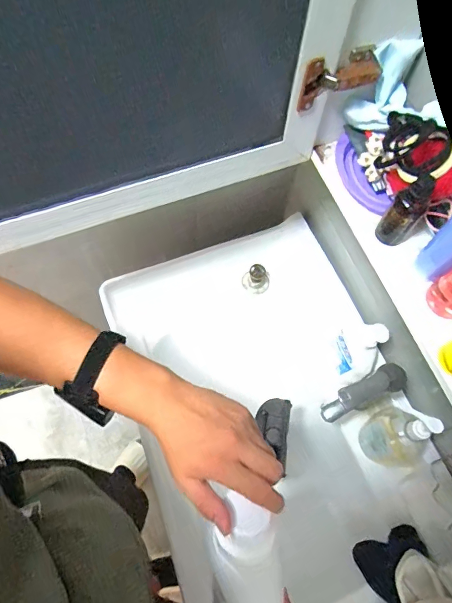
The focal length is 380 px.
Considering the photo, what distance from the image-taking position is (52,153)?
0.425m

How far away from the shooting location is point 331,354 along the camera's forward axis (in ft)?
2.751

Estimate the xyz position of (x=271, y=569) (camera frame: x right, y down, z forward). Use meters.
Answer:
(0.042, 0.252, 0.360)

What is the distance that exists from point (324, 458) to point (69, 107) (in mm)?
733

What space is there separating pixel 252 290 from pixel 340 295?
0.196 m

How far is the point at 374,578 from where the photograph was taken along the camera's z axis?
61.6cm

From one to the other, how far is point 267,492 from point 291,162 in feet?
1.350

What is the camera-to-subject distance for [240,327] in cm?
86.3

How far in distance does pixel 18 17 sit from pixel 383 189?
40.9cm

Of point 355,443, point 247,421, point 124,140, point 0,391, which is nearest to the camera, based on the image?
point 247,421

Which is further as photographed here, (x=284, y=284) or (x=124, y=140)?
(x=284, y=284)

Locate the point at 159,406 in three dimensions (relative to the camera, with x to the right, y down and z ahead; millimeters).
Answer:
(-67, 106, 390)

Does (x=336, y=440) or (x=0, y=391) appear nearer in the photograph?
(x=336, y=440)

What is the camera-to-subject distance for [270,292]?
852 mm

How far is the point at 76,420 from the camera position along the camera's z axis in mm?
1445

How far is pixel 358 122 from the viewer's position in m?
0.489

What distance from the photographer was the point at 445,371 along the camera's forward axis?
1.337 feet

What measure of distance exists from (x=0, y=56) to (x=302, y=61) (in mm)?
284

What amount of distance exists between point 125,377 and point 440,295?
35.1cm

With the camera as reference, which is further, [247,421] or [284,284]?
[284,284]

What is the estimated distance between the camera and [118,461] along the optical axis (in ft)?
4.377

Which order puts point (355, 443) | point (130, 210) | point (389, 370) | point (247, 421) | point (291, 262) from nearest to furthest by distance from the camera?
point (247, 421), point (130, 210), point (389, 370), point (355, 443), point (291, 262)

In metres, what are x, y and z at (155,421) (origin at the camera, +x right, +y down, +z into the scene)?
(-0.071, 0.120, 0.383)
